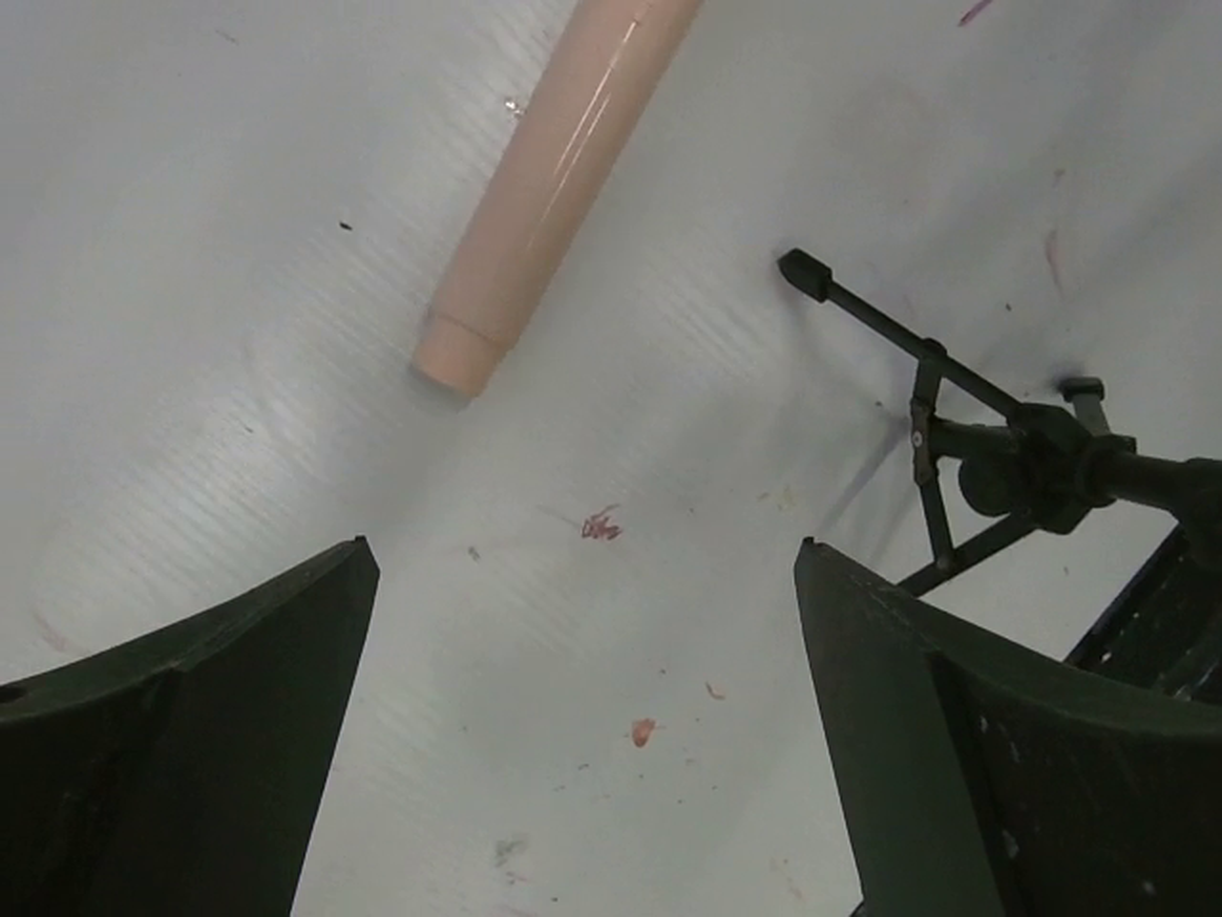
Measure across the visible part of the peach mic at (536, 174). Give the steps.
Physical size ≈ 3.2 cm
Edge pixels: (502, 157), (590, 203)
Size in the image = √((590 - 502)² + (203 - 157)²) = 99 px
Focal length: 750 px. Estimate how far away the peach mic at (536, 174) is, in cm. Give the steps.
Distance = focal length · physical size / size in the image = 750 · 3.2 / 99 = 24.2 cm
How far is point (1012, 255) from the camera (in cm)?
32.0
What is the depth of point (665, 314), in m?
0.284
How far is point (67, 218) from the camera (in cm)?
22.8
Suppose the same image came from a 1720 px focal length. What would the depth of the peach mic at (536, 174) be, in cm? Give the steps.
Distance = focal length · physical size / size in the image = 1720 · 3.2 / 99 = 55.6 cm
